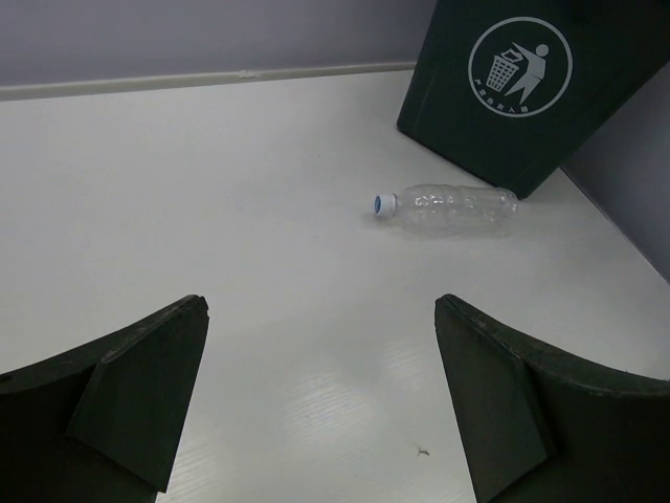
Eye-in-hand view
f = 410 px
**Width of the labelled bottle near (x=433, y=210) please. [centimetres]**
~7.3 centimetres.

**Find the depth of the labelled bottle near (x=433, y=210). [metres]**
~0.569 metres.

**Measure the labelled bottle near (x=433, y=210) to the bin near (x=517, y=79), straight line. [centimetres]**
~20.2 centimetres.

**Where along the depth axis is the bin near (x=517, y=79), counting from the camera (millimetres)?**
~538 millimetres.

